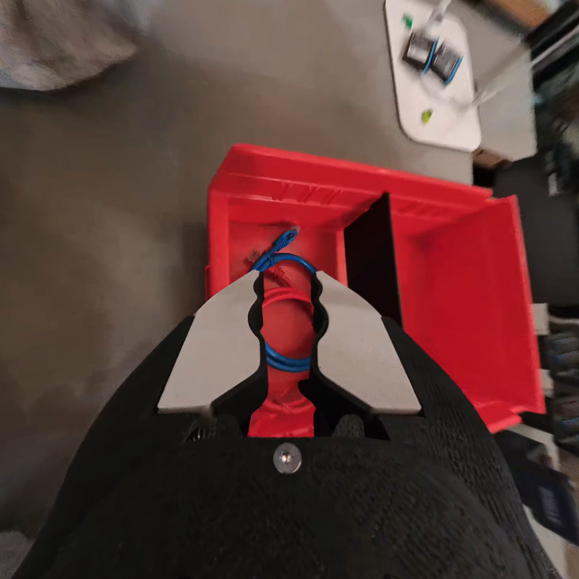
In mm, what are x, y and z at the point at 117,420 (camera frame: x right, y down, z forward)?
(-43, 33, 60)

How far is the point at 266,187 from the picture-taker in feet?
0.631

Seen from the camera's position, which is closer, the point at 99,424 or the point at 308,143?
the point at 99,424

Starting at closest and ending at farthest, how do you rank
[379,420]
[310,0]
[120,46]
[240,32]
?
1. [379,420]
2. [120,46]
3. [240,32]
4. [310,0]

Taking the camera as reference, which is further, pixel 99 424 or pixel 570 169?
pixel 570 169

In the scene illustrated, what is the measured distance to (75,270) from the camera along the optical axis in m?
0.199

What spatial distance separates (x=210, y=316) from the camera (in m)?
0.094

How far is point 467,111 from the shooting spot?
0.391m

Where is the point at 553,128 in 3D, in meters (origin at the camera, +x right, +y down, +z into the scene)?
(2.028, -1.238, 1.866)

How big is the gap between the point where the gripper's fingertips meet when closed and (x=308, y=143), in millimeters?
220

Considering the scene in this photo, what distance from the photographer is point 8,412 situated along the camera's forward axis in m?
0.178

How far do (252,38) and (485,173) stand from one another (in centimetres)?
45.8

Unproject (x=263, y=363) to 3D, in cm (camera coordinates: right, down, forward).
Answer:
(-0.8, 2.3, 7.5)

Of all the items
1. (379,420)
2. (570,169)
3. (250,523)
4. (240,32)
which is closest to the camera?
(250,523)

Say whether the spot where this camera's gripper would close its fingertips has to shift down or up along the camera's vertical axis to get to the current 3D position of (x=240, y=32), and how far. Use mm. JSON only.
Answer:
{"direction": "up", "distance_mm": 278}

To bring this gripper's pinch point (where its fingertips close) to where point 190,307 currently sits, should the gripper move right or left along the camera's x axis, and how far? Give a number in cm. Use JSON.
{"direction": "left", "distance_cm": 9.2}

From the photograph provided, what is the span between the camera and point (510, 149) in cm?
43.0

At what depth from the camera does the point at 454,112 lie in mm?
380

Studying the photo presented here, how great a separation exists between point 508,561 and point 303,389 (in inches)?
8.44

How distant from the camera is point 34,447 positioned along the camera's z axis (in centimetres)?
18.1

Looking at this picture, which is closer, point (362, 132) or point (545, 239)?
point (362, 132)

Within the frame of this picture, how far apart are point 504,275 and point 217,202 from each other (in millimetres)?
290

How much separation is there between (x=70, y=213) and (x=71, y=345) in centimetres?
10.8

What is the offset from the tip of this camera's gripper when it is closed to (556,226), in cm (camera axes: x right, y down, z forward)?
(41.9, -9.1, 23.6)

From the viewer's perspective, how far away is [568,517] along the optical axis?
0.259m

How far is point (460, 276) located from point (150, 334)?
0.339 metres

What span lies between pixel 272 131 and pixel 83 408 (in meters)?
0.319
